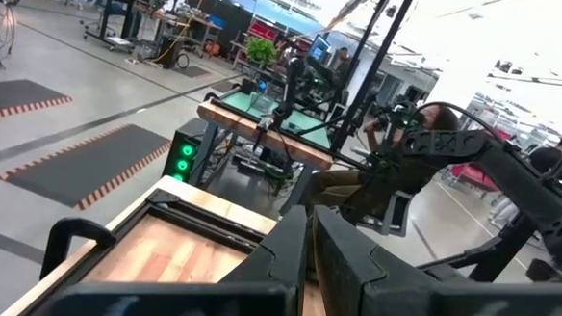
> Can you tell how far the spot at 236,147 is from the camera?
About 3.089 m
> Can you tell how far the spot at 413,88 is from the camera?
About 5.291 m
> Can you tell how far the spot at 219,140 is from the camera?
About 2.058 m
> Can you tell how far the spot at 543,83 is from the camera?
About 4.733 m
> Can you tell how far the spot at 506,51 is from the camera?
About 4.838 m
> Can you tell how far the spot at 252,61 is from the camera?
About 2.487 m
